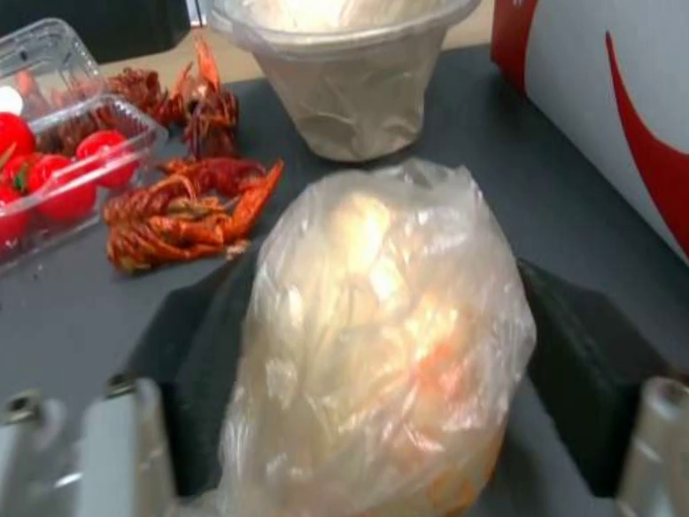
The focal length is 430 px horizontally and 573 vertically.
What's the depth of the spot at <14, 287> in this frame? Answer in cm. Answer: About 22.0 centimeters.
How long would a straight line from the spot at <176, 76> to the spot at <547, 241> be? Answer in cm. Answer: They're about 42.2 centimeters apart.
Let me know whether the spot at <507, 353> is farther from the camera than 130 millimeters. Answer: No.
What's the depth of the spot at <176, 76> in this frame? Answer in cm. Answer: Close to 47.1 centimeters.
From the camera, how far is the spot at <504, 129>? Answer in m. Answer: Depth: 0.259 meters.
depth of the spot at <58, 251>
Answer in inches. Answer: Close to 9.4 inches.
